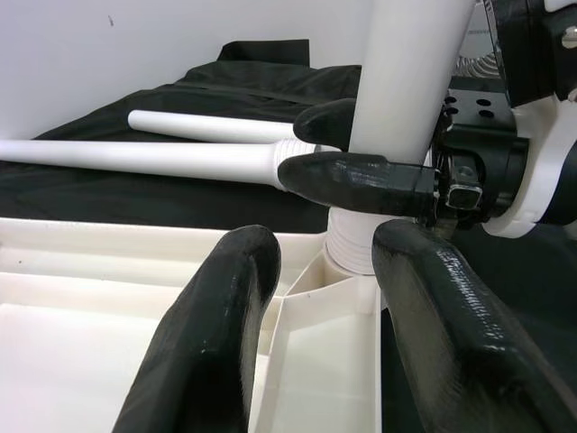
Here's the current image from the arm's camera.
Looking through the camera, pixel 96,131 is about 19in away.
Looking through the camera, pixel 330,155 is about 6in away.
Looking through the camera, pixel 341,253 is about 8in away.
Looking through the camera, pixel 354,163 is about 6in away.
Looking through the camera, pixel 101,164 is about 14in away.
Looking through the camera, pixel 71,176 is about 15in away.
